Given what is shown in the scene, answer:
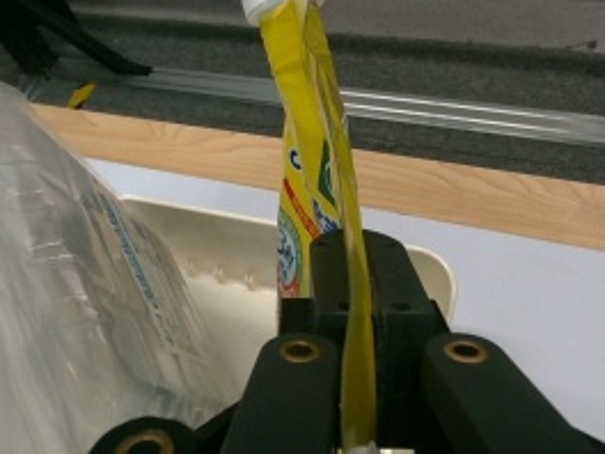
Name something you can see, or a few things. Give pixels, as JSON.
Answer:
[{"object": "yellow spout pouch", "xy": [312, 159]}, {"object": "clear plastic bag", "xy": [28, 274]}]

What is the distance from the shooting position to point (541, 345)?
1.076ft

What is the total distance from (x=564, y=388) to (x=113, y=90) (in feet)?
4.762

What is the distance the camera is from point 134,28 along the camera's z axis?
159.6cm

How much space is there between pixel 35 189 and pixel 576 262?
0.341m

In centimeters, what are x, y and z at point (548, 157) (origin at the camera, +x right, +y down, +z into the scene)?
(55.5, -15.7, 111.4)

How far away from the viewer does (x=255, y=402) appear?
0.061 meters

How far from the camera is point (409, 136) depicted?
3.951 ft

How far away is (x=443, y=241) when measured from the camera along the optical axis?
1.237 feet

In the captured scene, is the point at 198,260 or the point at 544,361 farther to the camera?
the point at 198,260

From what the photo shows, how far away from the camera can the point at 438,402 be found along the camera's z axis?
0.065 meters

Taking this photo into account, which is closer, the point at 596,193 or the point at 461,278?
the point at 461,278

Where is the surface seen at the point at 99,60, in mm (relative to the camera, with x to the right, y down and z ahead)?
(-584, -479, 1449)

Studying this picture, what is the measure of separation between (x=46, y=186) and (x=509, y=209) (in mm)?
344

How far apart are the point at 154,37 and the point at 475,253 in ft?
4.791

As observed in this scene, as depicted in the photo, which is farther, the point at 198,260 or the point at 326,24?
the point at 326,24

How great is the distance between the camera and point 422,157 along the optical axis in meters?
1.171

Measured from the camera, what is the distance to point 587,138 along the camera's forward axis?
3.647 feet
